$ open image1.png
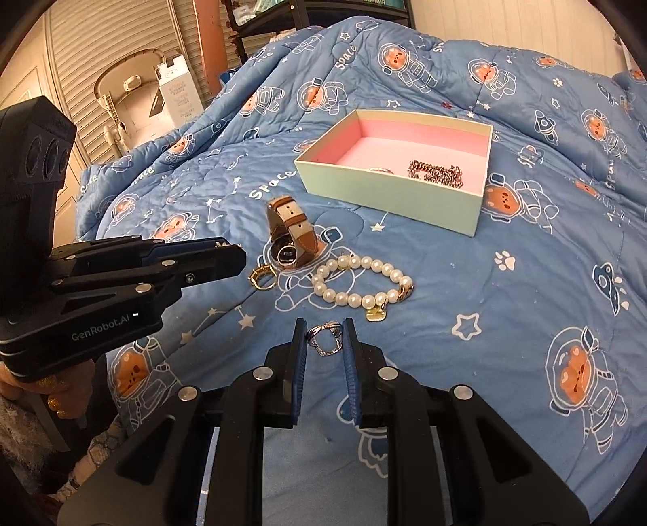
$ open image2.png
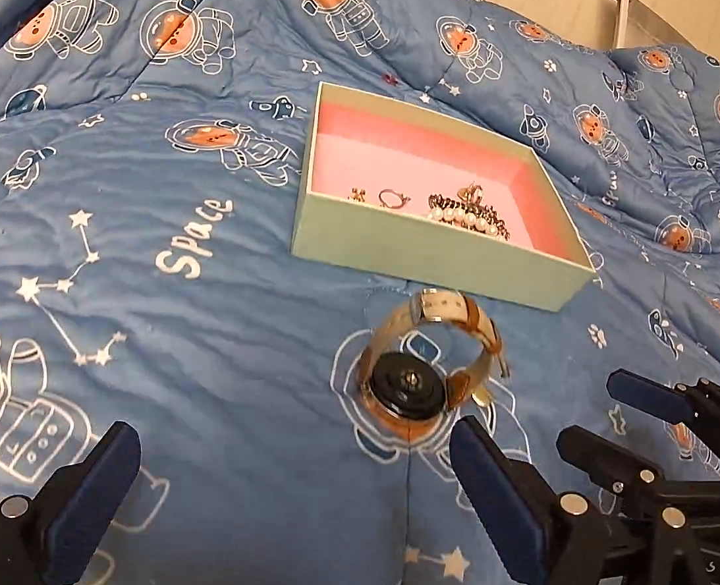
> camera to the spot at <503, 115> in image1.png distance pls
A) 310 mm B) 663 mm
A) 310 mm
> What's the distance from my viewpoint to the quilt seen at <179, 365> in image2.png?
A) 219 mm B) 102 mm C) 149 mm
C) 149 mm
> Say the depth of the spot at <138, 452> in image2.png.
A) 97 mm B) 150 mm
A) 97 mm
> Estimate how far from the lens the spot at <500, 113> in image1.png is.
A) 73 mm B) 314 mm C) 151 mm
B) 314 mm
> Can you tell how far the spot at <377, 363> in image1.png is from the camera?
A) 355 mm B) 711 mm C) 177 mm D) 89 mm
D) 89 mm
